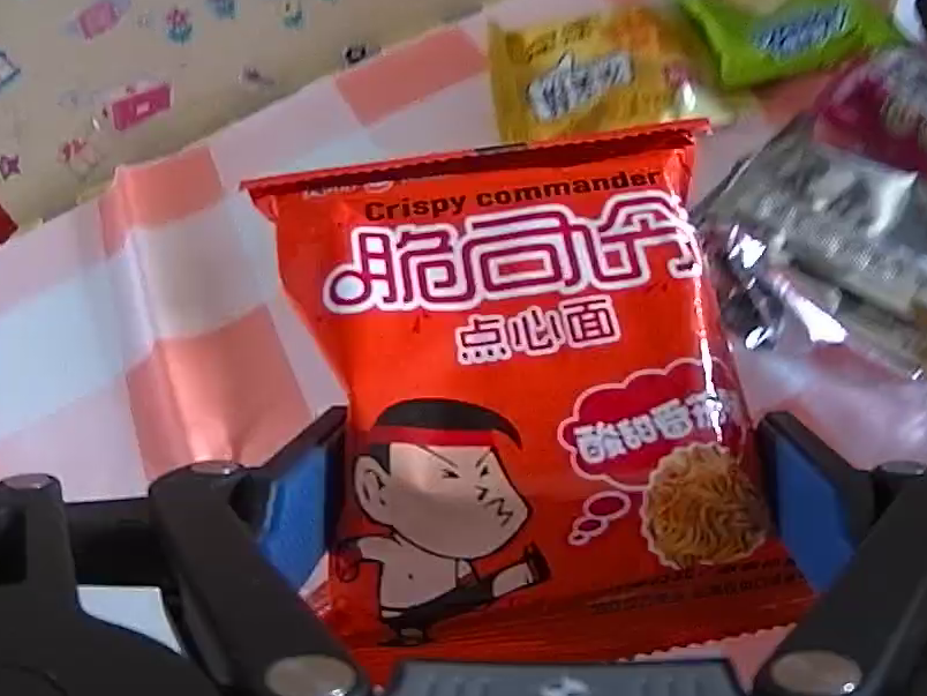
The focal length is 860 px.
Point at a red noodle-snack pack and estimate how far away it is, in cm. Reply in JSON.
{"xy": [528, 360], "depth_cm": 13.4}
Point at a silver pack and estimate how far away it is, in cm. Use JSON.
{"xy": [851, 256], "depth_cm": 20.2}
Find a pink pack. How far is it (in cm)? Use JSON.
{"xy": [909, 106], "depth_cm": 22.3}
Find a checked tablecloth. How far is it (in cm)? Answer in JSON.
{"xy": [159, 279], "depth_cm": 26.2}
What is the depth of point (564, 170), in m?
0.155
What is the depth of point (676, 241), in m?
0.149
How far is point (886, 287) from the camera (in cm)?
19.7
